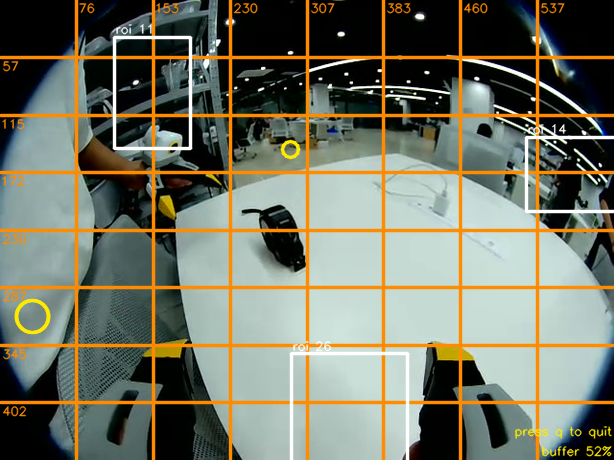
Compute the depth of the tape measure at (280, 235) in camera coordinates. 314 mm
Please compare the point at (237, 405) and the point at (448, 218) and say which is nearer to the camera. the point at (237, 405)
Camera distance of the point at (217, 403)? 157 mm
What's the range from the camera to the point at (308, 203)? 500 mm
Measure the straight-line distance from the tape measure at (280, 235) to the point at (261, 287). 85 mm
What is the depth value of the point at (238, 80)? 3932 mm
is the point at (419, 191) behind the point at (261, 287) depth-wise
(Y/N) Y
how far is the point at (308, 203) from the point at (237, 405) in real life 447 mm
